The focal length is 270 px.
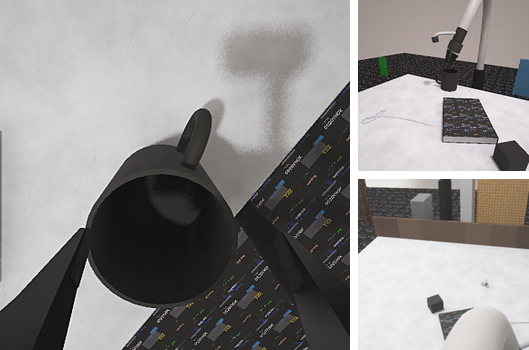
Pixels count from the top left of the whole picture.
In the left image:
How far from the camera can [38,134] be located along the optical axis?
0.230m

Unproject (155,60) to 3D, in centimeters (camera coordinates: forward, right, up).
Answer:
(22.0, -1.6, 9.5)

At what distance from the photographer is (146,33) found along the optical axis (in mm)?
215

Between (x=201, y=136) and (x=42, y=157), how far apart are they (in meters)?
0.160

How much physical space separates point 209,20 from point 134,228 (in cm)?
18.8

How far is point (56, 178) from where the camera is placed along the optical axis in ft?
0.789

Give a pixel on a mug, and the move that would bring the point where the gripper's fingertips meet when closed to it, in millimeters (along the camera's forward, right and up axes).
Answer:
(163, 225), offset (130, -15, -21)

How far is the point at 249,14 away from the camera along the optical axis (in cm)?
21.6

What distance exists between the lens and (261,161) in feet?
0.807

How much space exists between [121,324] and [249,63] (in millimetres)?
288

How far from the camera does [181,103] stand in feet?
0.755

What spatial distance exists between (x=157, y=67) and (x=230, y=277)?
109.1 centimetres

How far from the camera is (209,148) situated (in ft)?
0.791

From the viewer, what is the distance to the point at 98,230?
0.559ft

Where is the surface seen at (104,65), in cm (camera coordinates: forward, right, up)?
(21.9, -5.9, 9.2)
